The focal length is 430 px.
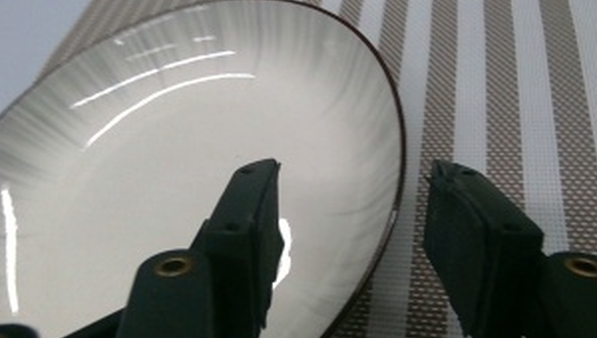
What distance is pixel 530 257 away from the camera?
0.071 m

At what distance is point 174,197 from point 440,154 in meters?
0.105

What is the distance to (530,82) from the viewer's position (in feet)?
0.503

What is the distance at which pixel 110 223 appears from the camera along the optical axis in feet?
0.588

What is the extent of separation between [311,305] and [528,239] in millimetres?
65

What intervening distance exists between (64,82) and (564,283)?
0.206 m

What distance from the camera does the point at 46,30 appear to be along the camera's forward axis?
0.293m

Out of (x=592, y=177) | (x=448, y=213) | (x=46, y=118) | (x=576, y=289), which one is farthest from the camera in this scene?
(x=46, y=118)

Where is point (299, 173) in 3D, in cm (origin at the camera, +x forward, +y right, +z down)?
(16.2, 0.1, 0.2)

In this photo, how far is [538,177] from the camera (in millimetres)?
132

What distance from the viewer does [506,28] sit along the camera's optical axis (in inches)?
6.77

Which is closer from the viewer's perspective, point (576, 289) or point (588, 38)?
point (576, 289)

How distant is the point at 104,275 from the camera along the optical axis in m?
0.165

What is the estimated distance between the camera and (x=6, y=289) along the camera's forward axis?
0.173 metres

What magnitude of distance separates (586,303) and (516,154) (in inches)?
3.53

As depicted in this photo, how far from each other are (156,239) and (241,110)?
64 mm

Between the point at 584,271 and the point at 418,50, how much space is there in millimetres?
130

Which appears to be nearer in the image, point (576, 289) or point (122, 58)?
point (576, 289)

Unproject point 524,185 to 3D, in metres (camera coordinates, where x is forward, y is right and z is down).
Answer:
(0.132, 0.071, 0.005)

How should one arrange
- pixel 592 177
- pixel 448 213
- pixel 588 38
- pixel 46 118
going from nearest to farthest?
pixel 448 213
pixel 592 177
pixel 588 38
pixel 46 118

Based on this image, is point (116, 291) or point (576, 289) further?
point (116, 291)

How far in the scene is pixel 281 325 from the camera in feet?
0.393

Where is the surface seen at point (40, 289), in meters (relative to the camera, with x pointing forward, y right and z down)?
(0.171, -0.100, 0.047)
